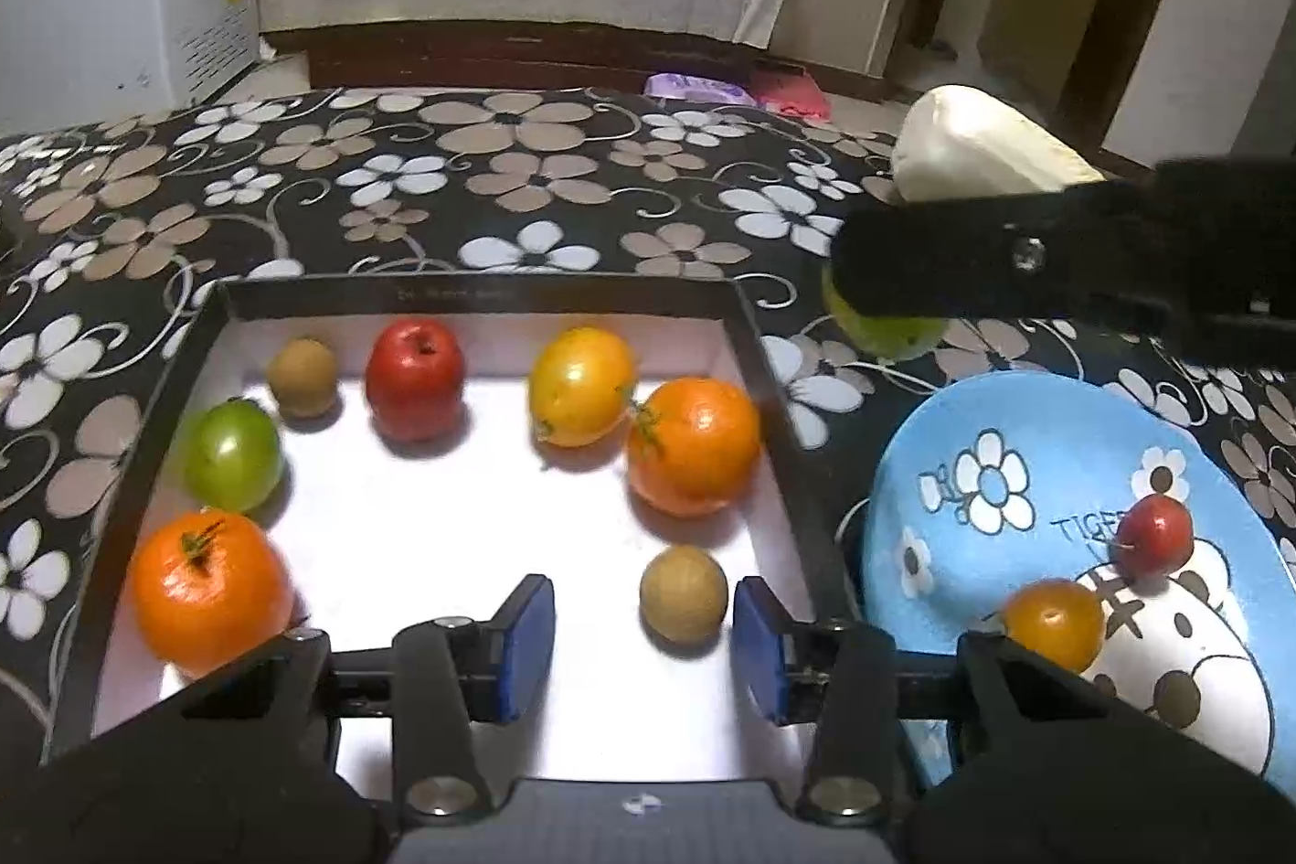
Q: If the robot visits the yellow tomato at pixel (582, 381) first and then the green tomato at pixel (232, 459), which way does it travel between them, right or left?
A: left
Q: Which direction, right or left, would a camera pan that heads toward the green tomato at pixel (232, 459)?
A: left
